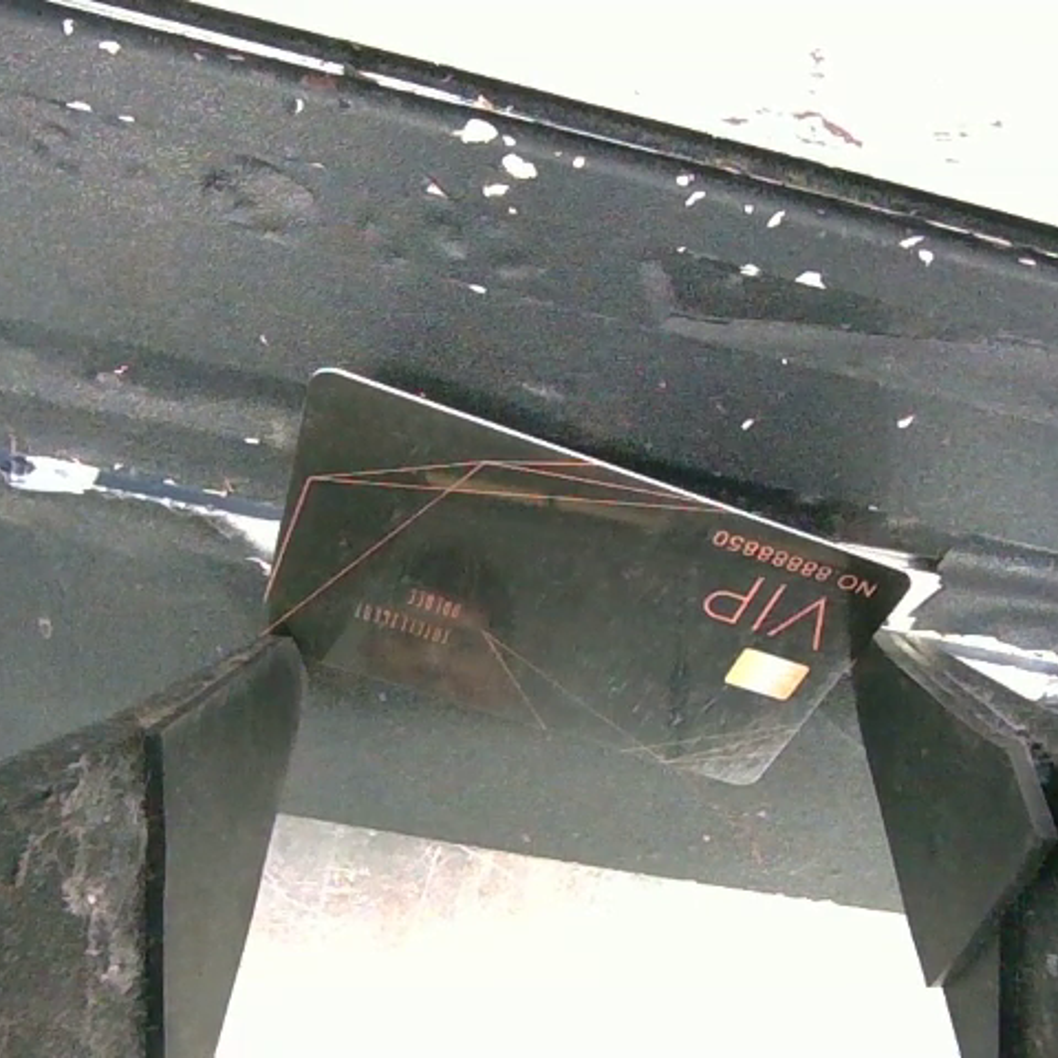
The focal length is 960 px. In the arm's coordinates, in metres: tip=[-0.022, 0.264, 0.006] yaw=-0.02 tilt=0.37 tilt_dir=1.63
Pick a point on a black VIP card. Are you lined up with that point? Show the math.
Black VIP card: pixel (503, 574)
Where the gripper would land: (580, 653)
Gap right in the picture: about -0.009 m
Gap up in the picture: about 0.017 m
Picture right, in the arm's axes = (cos(yaw), sin(yaw)) = (cos(-0.02), sin(-0.02)) = (1.000, -0.020)
Picture up, in the arm's axes = (-sin(yaw), cos(yaw)) = (0.020, 1.000)
Move = gap right * picture right + gap up * picture up = -0.009 * (1.000, -0.020) + 0.017 * (0.020, 1.000) = (-0.009, 0.017) m
Goal = tip + move = (-0.022, 0.264) + (-0.009, 0.017) = (-0.031, 0.281) m
Distance to move = sqrt((-0.009)^2 + 0.017^2) = 0.019 m
Lined up (within 0.02 m)? 0.019 < 0.02, so yes
